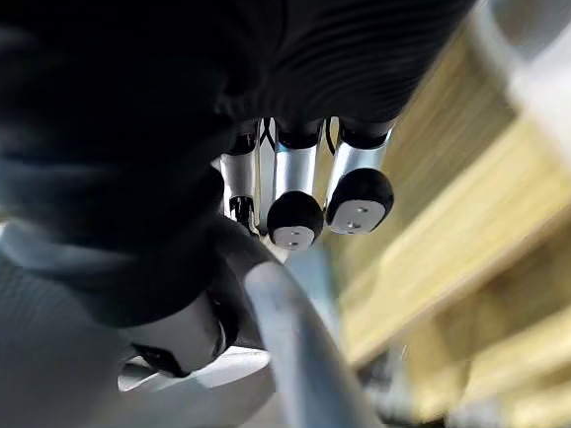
From the viewpoint of this photo, the spot at (179, 368) is 3.0 in away.
From the viewpoint of this photo, the spot at (22, 353) is 4.0 in away.
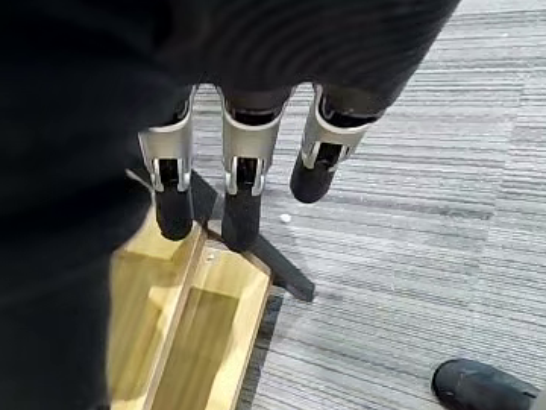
From the viewpoint of this photo, the spot at (119, 400) is 14.6 in away.
From the viewpoint of this photo, the spot at (214, 70) is 2.9 in away.
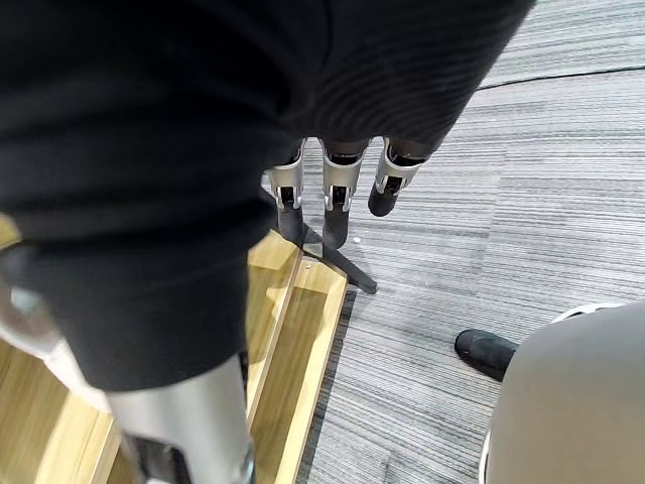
From the viewpoint of this photo, the spot at (442, 286) is 22.8 in away.
From the viewpoint of this photo, the spot at (224, 372) is 2.3 in away.
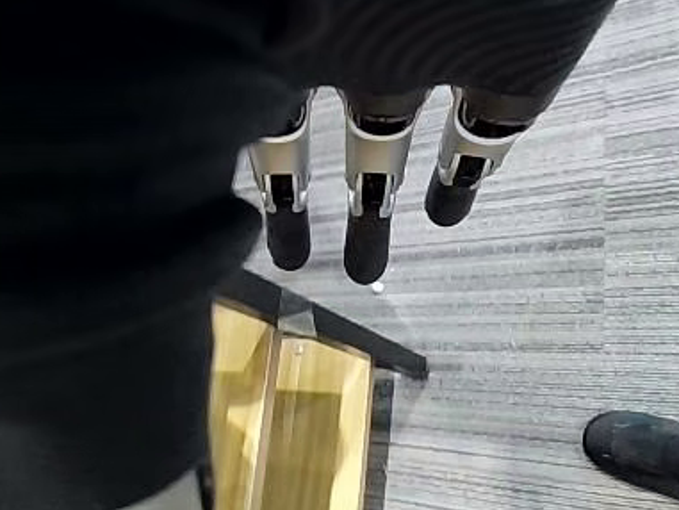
From the viewpoint of this photo, the spot at (629, 453) is 19.4 in away.
From the viewpoint of this photo, the spot at (626, 343) is 21.1 in away.
